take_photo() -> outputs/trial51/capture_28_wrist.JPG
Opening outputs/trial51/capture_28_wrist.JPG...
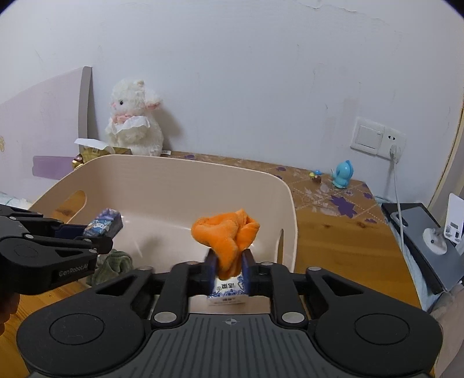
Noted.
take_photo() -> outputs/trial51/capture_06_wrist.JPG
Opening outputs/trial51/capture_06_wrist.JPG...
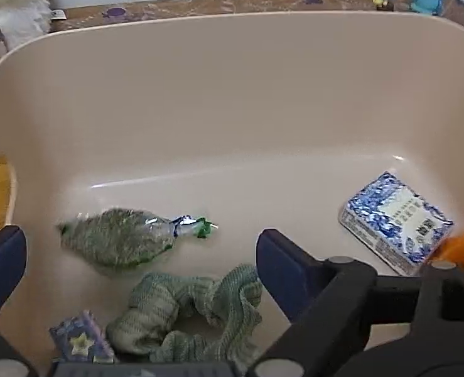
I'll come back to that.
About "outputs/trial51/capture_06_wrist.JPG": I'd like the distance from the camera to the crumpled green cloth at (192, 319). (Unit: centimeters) 24
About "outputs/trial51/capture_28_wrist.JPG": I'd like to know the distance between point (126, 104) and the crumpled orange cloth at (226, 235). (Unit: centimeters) 48
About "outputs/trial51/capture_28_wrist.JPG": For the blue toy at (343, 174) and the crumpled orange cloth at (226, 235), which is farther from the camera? blue toy
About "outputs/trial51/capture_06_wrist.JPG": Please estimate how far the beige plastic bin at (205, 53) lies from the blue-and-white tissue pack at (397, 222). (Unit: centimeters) 16
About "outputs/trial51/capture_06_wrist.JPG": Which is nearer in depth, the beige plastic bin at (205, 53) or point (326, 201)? beige plastic bin at (205, 53)
